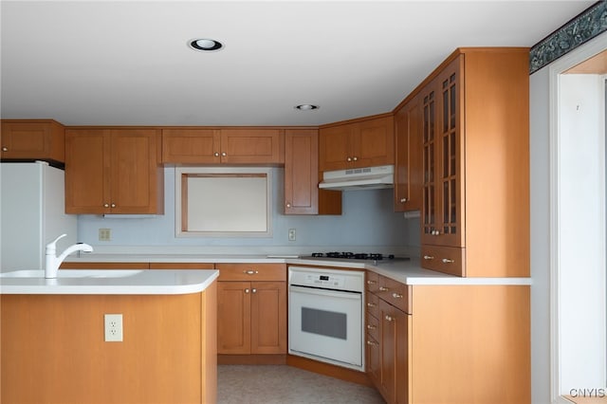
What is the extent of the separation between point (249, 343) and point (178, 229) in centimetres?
132

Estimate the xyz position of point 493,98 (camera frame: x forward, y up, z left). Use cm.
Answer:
(253, 54, -98)

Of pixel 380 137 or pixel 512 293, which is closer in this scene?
pixel 512 293

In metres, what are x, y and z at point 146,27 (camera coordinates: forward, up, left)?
(2.22, 0.79, 0.71)

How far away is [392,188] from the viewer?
4.39 meters

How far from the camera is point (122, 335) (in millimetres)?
2281

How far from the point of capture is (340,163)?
13.7 ft

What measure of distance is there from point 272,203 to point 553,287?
9.42ft

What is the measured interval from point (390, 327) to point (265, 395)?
1.09m

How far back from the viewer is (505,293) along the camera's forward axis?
251 centimetres

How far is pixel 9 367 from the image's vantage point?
228 centimetres

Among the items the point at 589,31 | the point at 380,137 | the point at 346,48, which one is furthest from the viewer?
the point at 380,137

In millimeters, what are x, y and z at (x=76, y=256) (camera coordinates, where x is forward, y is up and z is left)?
(4402, -489, 2035)

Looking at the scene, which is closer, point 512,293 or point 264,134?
point 512,293

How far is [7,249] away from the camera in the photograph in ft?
12.8

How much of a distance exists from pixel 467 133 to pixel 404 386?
1370 millimetres

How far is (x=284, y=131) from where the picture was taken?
14.4ft

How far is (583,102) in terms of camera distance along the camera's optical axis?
2297mm

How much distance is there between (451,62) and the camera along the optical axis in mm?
2623

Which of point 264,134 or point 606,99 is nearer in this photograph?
point 606,99

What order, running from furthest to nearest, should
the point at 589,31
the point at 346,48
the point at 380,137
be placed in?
the point at 380,137
the point at 346,48
the point at 589,31

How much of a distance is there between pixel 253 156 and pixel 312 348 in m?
1.73

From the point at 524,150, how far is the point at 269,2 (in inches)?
58.7
